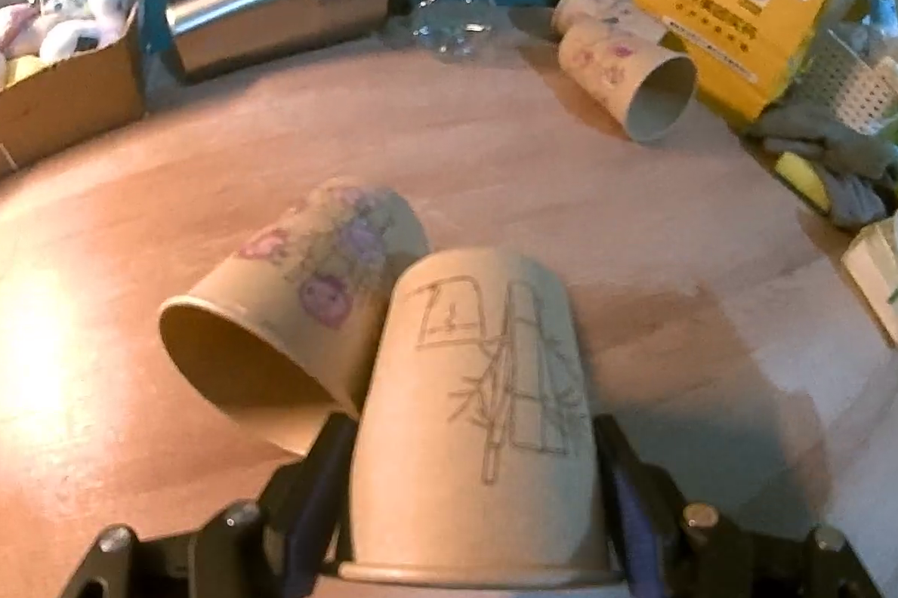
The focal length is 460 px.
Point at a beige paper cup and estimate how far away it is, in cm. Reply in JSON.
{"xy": [477, 409], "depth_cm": 9.2}
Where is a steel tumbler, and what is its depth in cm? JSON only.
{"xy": [282, 3], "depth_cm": 23.5}
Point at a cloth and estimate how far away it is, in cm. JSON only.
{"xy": [831, 161], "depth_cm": 26.7}
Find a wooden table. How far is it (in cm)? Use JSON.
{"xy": [545, 183], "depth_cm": 25.2}
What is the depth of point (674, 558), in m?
0.07
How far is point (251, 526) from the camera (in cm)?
7.2
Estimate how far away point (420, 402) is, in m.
0.10
